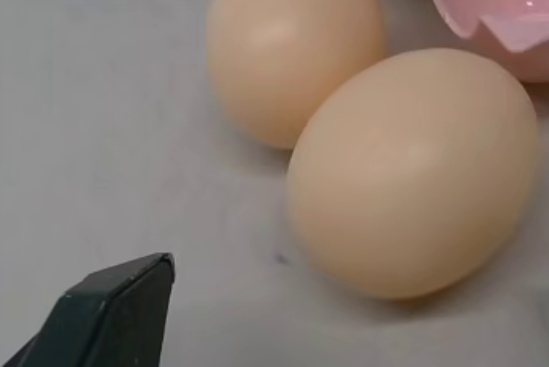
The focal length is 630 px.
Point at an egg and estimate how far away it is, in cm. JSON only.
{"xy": [411, 178], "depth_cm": 9.1}
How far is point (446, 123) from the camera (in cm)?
9.3
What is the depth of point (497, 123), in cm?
9.6
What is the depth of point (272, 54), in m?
0.116
